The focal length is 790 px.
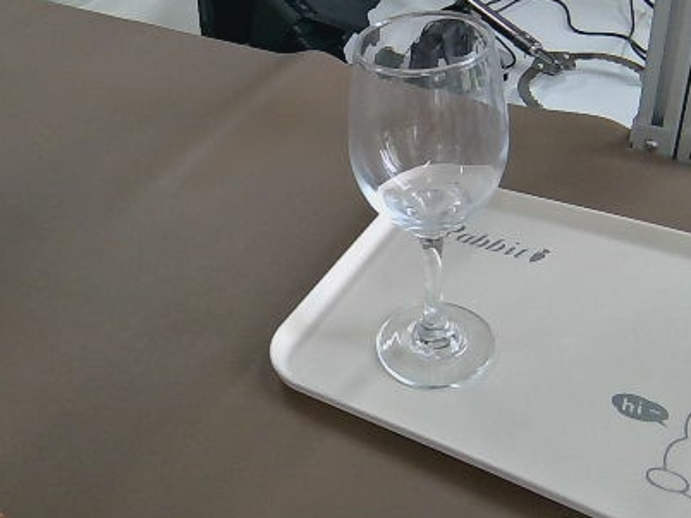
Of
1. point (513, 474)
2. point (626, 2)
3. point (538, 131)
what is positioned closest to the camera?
point (513, 474)

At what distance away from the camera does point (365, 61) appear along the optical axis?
355 millimetres

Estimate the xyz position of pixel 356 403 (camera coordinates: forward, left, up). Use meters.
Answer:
(0.454, -0.006, -0.082)

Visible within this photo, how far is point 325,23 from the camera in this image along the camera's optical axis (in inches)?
34.26

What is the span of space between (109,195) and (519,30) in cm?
56.1

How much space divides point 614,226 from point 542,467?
19.8 centimetres

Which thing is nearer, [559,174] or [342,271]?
[342,271]

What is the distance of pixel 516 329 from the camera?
487 mm

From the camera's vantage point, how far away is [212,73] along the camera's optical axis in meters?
0.795

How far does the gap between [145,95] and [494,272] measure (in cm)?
42.2

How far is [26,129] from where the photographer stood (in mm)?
744

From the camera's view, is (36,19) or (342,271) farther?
(36,19)

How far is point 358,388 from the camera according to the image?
0.463m

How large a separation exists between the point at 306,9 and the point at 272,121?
0.695 ft

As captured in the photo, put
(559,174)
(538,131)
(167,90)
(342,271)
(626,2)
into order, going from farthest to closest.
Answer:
(626,2)
(167,90)
(538,131)
(559,174)
(342,271)

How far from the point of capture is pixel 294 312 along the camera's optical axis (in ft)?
1.640

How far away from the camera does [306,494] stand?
1.358 ft

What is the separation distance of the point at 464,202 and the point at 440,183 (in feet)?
0.061

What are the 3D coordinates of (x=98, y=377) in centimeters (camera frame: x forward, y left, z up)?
(48.9, 15.4, -7.4)

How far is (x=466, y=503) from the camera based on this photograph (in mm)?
402

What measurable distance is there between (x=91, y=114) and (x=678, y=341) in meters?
0.554

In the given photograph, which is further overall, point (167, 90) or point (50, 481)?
point (167, 90)

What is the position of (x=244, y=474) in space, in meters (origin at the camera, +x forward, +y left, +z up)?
(0.426, 0.054, -0.115)
